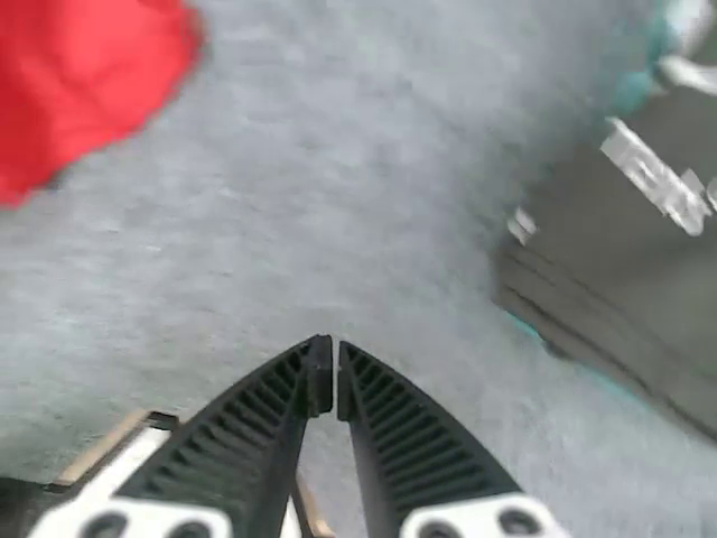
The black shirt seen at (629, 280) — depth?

214mm.

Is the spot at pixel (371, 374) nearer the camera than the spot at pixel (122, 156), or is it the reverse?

The spot at pixel (371, 374).

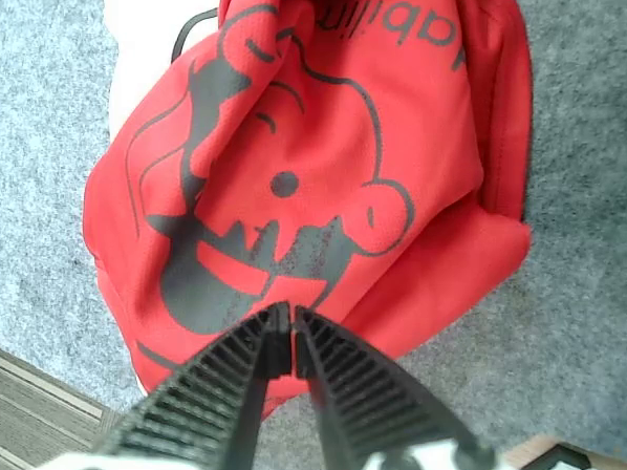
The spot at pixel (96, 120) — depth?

282mm.

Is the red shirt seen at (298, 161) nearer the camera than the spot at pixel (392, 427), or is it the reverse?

The spot at pixel (392, 427).

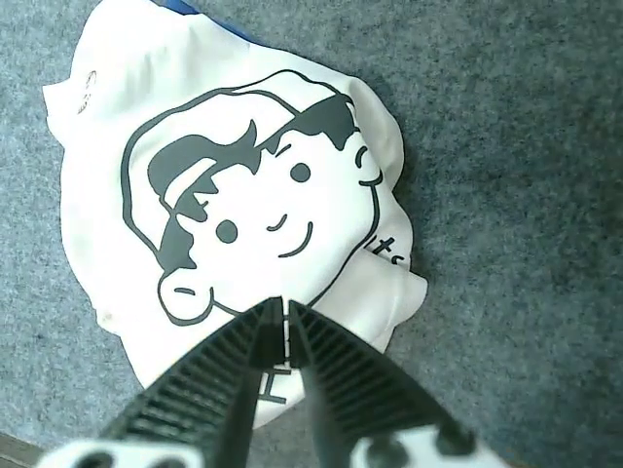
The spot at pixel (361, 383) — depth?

94mm.

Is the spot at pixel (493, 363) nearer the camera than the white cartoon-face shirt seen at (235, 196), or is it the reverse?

The white cartoon-face shirt seen at (235, 196).

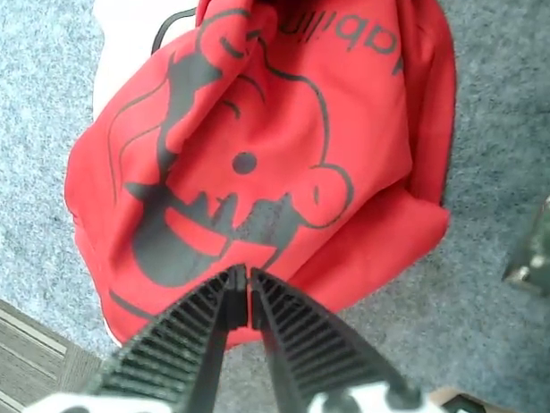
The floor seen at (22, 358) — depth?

1123mm.

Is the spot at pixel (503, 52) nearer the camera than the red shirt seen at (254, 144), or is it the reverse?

The red shirt seen at (254, 144).

